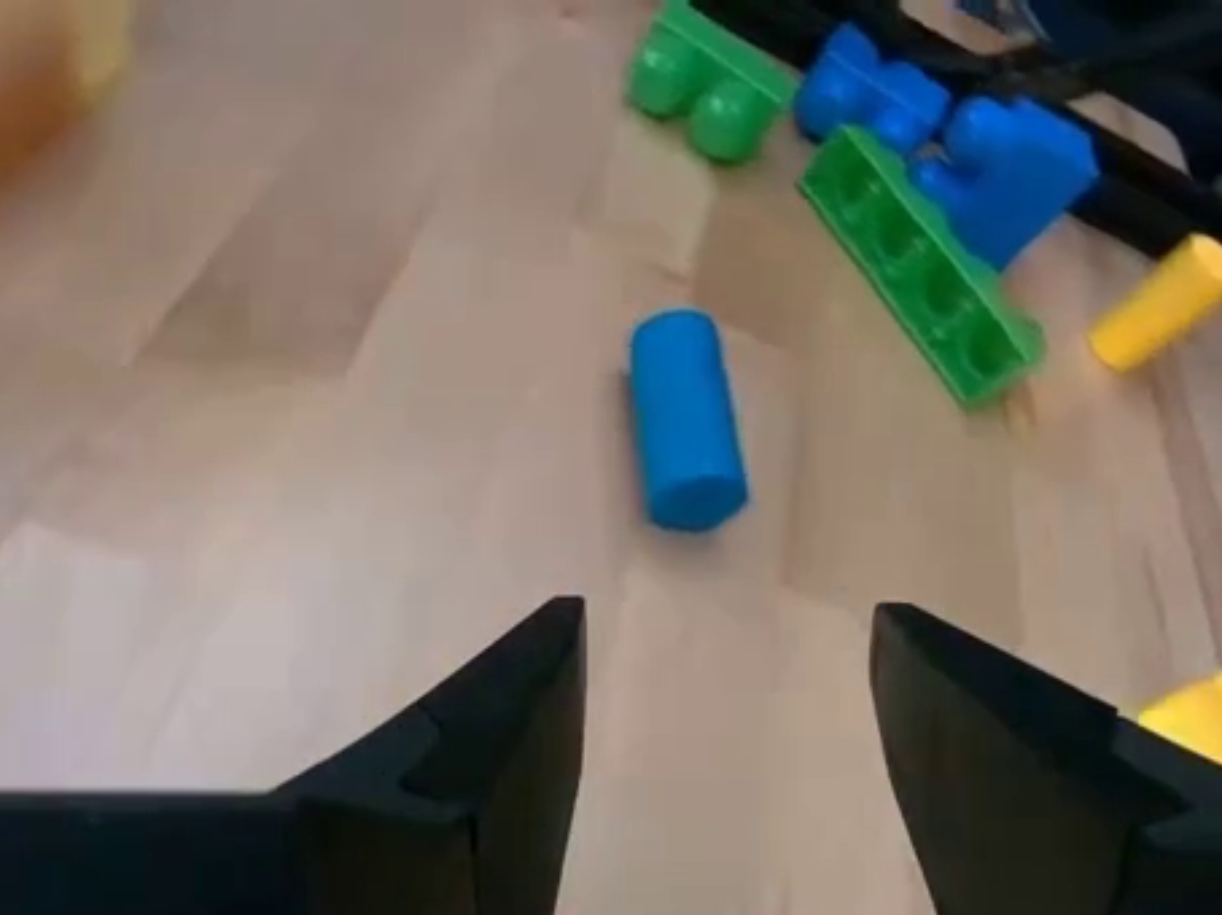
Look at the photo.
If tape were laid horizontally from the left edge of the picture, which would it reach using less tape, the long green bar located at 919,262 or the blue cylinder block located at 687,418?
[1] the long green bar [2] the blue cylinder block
[2] the blue cylinder block
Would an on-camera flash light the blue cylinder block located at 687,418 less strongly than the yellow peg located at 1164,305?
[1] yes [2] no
[2] no
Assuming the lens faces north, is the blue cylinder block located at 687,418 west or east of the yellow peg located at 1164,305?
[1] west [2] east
[1] west
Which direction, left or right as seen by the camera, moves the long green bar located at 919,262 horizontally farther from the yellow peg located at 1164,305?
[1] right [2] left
[2] left
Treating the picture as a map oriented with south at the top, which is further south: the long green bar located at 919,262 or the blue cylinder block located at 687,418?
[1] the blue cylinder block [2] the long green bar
[2] the long green bar
